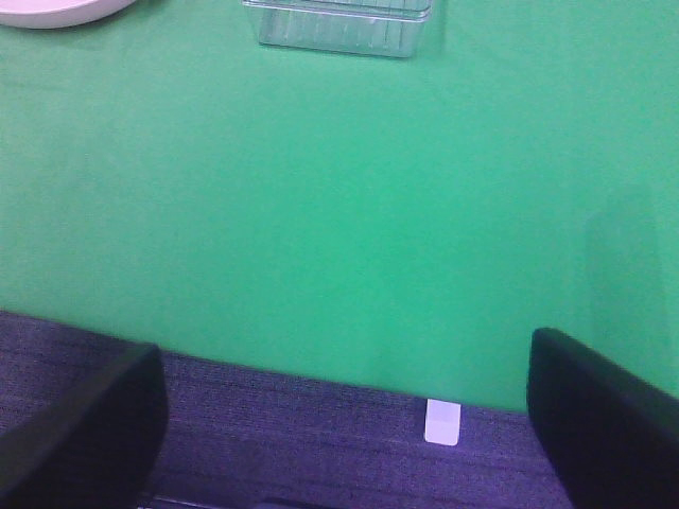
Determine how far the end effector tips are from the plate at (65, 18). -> 15.2 inches
